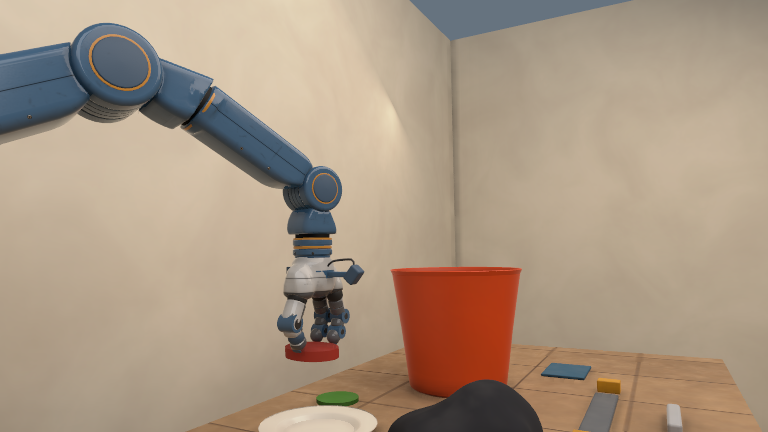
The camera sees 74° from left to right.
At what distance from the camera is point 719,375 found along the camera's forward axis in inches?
53.00

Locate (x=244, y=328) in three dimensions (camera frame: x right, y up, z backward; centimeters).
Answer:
(-38.9, -31.4, -142.7)

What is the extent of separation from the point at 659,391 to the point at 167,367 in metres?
1.159

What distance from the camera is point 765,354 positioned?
7.265 ft

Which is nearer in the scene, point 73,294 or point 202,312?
point 73,294

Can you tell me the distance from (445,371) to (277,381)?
2.002 ft

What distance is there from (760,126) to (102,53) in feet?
8.607

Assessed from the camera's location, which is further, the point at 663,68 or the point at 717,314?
the point at 663,68

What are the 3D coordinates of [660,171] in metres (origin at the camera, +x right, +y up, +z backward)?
(1.323, 0.213, -2.445)

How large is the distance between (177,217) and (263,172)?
632mm

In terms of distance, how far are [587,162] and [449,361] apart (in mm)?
1800

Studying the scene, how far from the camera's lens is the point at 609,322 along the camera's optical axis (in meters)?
2.514

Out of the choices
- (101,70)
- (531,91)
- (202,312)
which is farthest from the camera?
(531,91)

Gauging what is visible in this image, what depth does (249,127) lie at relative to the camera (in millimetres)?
693

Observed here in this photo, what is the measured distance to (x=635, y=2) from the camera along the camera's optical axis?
2539mm

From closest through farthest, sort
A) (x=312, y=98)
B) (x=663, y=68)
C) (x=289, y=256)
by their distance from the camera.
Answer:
(x=289, y=256)
(x=312, y=98)
(x=663, y=68)

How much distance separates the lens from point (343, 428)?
3.167ft

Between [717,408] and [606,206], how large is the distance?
5.251 ft

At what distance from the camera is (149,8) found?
1203mm

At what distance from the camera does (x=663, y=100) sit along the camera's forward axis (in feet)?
8.057

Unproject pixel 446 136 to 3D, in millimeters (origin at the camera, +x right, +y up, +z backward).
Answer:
(352, 447, -2875)

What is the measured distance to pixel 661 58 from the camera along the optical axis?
97.24 inches
